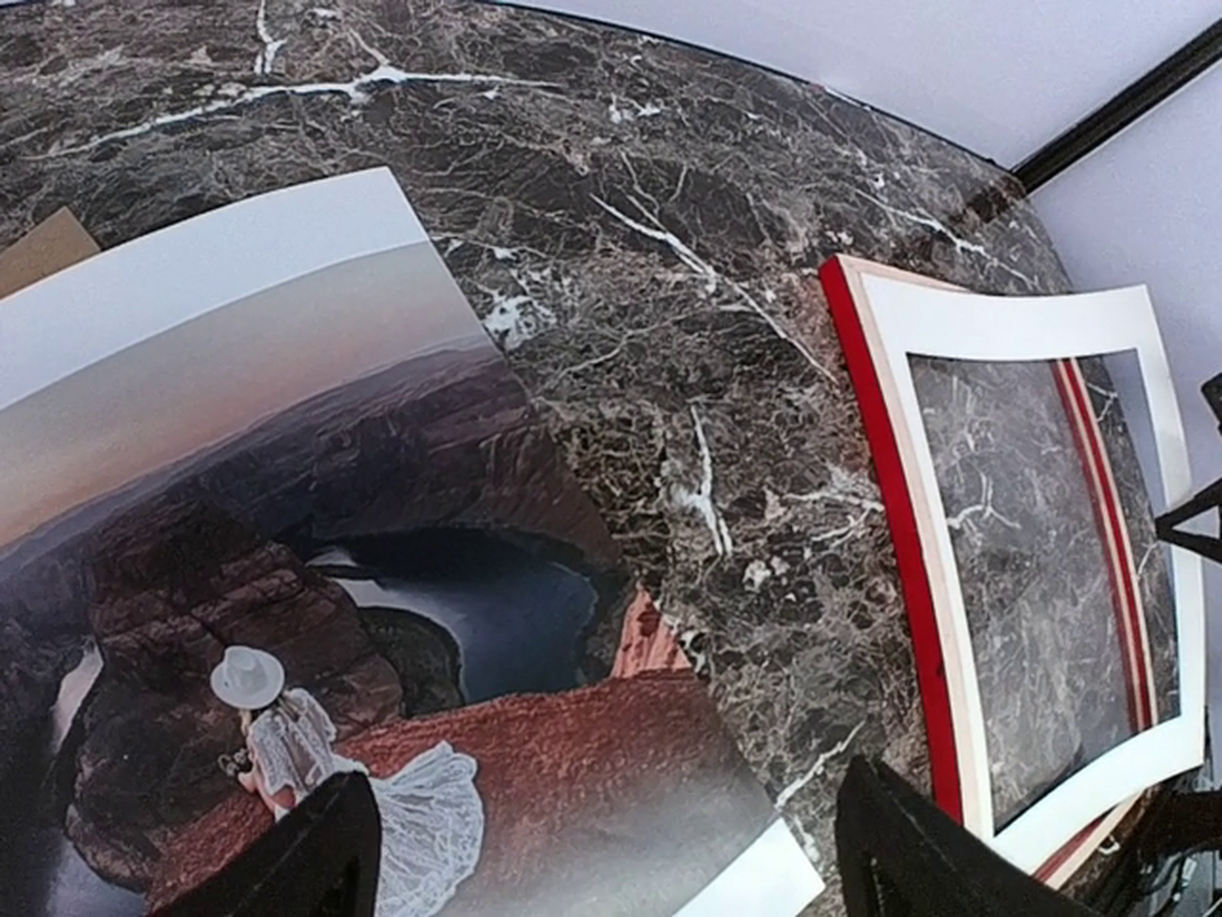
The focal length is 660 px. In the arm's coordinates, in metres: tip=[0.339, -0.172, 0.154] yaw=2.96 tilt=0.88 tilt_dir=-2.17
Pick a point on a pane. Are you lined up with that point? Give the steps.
Pane: at (1051, 612)
Spot straight below the gripper: (437, 748)
Offset right in the image ≈ 0.426 m
Offset up in the image ≈ 0.049 m
Image right, in the arm's axes = (cos(yaw), sin(yaw)) = (cos(2.96), sin(2.96)) = (-0.984, 0.181)
Image up, in the arm's axes = (-sin(yaw), cos(yaw)) = (-0.181, -0.984)
Move = offset right · image right + offset up · image up = 0.426 · (-0.984, 0.181) + 0.049 · (-0.181, -0.984) = (-0.428, 0.029) m
New position = tip + move = (0.339, -0.172) + (-0.428, 0.029) = (-0.089, -0.143) m
Distance to move = √((-0.428)² + 0.029²) = 0.429 m
Lined up (within 0.02 m)? 0.429 ≥ 0.02, so no
